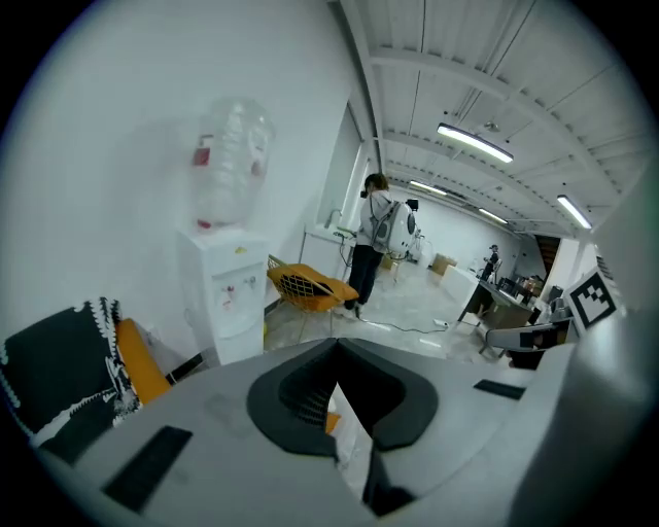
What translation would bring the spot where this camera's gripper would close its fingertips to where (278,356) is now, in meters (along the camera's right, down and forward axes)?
(-0.039, -0.001, -0.033)

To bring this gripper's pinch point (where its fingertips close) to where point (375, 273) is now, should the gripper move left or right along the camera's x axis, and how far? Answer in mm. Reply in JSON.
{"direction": "right", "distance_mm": 437}

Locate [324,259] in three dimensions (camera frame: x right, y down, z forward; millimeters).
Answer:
(-82, -36, 1497)

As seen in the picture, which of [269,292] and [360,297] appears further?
[360,297]

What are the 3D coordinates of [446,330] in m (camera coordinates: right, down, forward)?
(1.514, 0.906, 1.729)

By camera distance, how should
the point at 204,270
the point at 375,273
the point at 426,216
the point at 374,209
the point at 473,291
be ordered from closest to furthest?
the point at 204,270
the point at 374,209
the point at 375,273
the point at 473,291
the point at 426,216

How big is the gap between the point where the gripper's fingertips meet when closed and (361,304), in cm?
172.9

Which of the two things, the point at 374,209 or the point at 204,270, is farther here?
the point at 374,209

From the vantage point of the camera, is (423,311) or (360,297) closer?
(360,297)

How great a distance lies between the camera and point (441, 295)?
9.711 feet

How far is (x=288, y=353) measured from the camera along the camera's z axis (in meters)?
0.08

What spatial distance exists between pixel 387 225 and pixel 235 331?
1.21m

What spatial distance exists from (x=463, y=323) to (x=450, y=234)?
12.726ft

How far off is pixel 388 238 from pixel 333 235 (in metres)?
0.50

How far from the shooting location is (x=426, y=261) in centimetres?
506.2

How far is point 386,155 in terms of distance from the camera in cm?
359.0

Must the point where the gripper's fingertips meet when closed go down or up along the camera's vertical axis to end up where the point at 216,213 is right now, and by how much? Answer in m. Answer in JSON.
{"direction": "up", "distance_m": 0.223}

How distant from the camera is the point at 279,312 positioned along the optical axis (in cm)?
141.5

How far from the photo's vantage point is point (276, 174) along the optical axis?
88.3cm

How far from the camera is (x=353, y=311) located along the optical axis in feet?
5.44

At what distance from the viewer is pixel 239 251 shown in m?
0.50

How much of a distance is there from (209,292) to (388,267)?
3.81m

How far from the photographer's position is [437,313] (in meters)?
2.16

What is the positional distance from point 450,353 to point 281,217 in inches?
84.24

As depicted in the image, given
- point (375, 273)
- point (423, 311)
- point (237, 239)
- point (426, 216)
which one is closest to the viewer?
point (237, 239)

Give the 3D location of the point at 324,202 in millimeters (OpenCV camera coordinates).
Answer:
(-110, -792, 1924)

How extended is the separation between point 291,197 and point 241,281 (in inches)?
31.92
